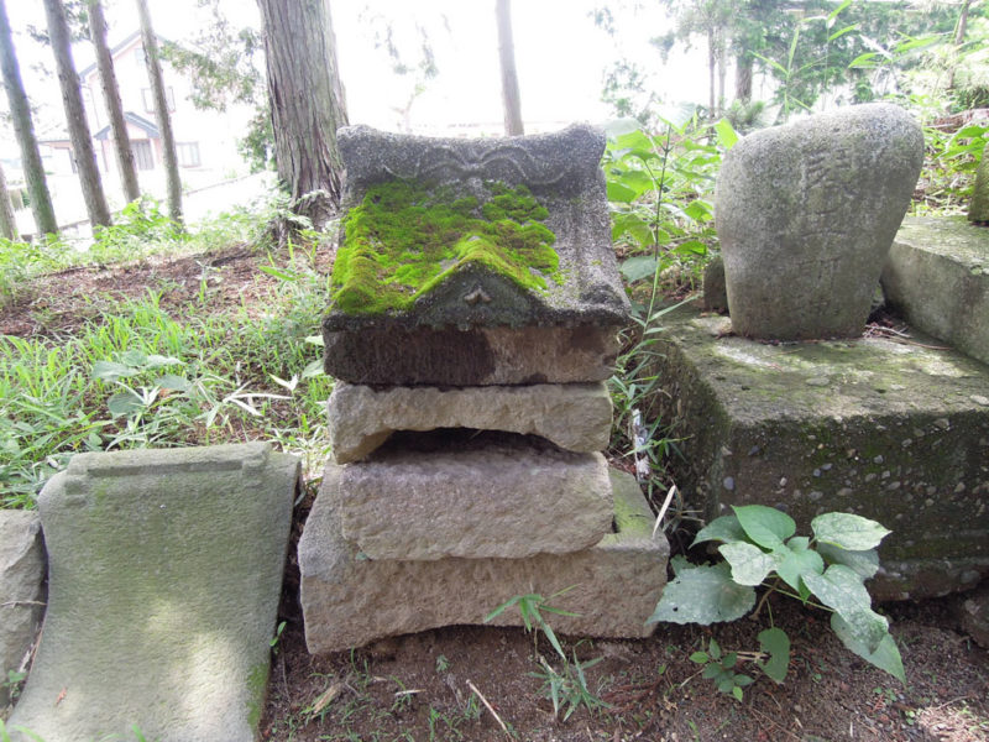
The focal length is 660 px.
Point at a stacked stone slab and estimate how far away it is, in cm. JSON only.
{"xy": [474, 397], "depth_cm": 82.4}
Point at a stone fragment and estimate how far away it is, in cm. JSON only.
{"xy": [477, 584], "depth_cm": 94.7}
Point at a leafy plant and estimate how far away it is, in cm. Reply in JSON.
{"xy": [788, 576], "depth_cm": 78.4}
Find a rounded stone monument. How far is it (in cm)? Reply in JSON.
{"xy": [814, 218], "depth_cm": 108.5}
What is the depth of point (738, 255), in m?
1.153
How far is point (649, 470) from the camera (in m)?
1.136
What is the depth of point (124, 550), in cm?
101.5
